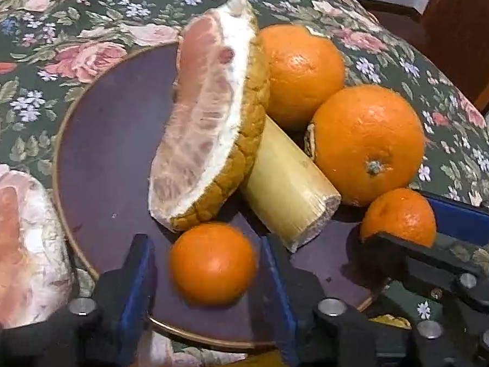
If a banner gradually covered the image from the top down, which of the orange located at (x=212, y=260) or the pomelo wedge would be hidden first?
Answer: the pomelo wedge
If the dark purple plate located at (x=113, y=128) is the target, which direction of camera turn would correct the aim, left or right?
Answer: left
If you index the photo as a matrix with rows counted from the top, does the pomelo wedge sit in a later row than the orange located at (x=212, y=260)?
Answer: no
